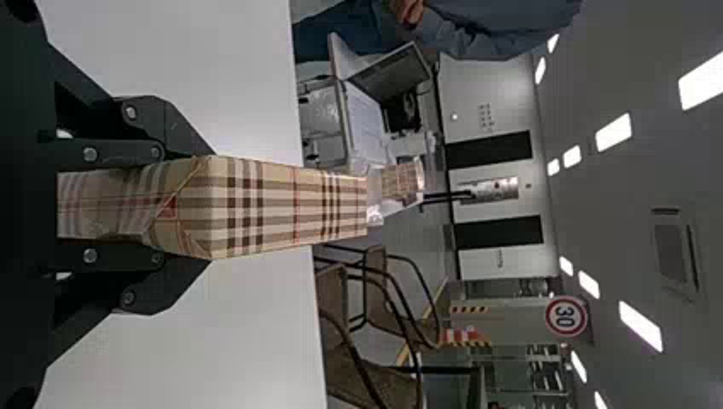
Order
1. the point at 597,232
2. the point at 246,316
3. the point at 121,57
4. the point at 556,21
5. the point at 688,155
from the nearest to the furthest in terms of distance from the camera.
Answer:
the point at 121,57, the point at 246,316, the point at 556,21, the point at 688,155, the point at 597,232

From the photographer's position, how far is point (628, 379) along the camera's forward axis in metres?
4.932

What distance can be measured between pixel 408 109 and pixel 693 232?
305.6 centimetres

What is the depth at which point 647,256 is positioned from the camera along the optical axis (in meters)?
4.001

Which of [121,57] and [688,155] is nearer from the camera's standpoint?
[121,57]

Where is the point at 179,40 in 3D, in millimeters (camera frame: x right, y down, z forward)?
(-164, -143, 322)

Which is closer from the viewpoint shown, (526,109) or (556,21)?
(556,21)

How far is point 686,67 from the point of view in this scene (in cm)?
296.8

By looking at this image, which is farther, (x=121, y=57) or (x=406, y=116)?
(x=406, y=116)

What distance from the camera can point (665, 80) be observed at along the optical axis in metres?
3.282

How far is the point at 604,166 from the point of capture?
16.162 ft

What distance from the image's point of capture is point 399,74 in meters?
1.223

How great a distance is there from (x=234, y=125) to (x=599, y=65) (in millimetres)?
5587

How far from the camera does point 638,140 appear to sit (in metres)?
3.884

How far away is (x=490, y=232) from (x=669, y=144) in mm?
5810

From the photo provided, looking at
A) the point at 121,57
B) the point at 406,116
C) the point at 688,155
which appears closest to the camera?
the point at 121,57

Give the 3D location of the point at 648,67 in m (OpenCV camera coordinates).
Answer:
(2.717, -1.310, 3.543)

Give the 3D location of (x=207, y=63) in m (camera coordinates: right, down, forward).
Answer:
(-0.174, -0.151, 0.400)

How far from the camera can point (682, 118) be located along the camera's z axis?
308.7cm

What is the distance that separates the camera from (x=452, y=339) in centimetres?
449.8

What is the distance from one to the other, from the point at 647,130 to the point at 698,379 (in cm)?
235.3

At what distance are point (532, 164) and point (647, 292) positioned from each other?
4475mm

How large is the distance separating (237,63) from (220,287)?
0.885 feet
